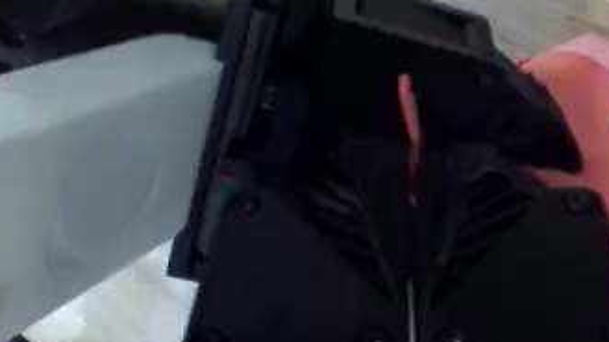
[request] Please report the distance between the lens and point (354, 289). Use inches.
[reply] Roughly 5.8 in.
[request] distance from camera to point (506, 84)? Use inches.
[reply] Roughly 7.4 in from the viewpoint.
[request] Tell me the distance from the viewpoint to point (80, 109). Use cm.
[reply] I'd estimate 14.8 cm.
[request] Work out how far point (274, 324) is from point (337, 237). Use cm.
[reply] That's roughly 2.9 cm.
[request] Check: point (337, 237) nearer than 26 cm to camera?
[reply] yes
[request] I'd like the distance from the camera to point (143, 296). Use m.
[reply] The depth is 0.491 m.
